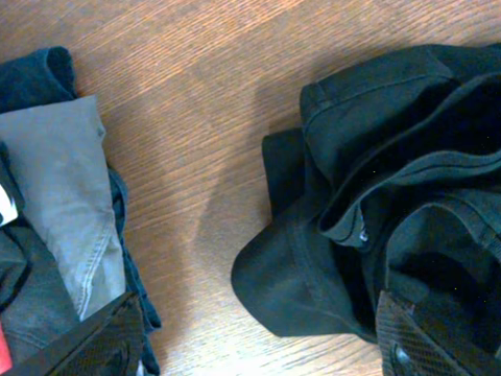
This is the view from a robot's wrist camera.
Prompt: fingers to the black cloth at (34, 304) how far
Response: About 19.6 cm.

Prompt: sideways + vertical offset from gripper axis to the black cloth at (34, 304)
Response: Left by 14.7 cm, down by 9.1 cm.

